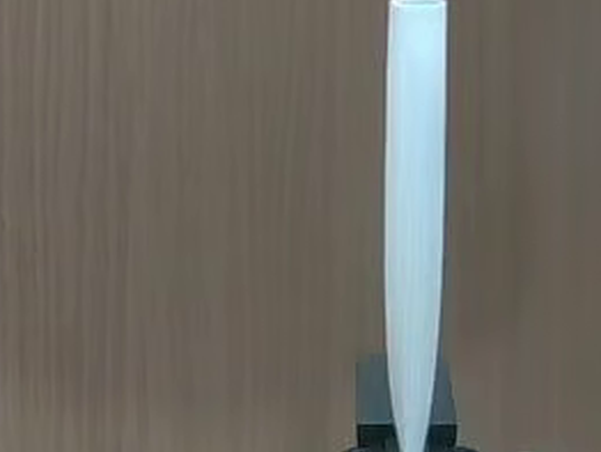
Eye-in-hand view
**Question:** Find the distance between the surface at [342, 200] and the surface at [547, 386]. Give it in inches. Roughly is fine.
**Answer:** About 9 in apart.

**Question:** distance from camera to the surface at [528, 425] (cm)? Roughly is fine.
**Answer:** It's about 54 cm away.

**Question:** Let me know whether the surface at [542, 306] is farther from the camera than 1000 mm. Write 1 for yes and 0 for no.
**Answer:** 0

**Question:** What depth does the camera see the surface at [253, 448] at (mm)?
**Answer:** Maybe 373 mm.

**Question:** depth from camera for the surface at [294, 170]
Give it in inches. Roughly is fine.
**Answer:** Somewhere near 15 in.

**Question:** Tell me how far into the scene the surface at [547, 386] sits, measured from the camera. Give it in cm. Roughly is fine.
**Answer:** Approximately 55 cm.

